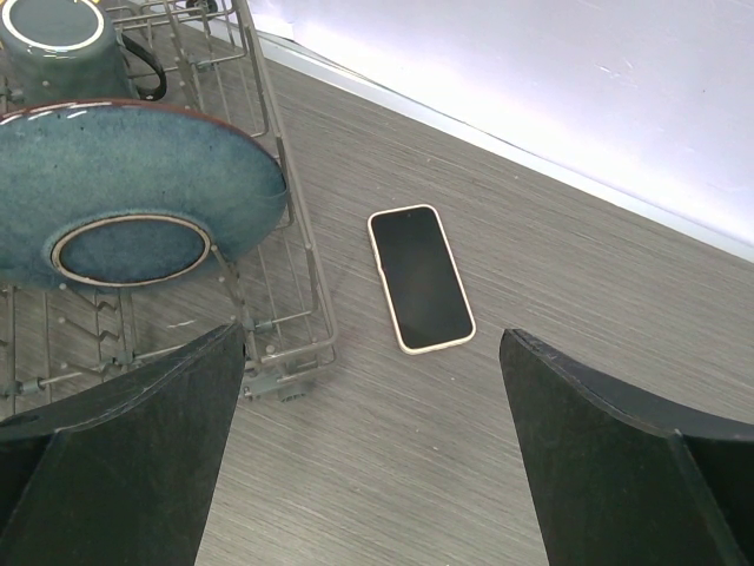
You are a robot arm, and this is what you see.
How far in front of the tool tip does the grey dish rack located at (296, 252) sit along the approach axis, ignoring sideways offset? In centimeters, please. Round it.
24 cm.
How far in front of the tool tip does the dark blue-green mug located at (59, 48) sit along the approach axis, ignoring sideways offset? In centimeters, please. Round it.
29 cm.
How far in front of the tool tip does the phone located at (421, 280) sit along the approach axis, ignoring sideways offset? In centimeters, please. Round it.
21 cm.
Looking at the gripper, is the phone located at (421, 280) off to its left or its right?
Right.
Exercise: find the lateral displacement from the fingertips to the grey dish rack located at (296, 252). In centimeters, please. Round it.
Left 8 cm.
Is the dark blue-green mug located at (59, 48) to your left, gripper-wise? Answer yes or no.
Yes.
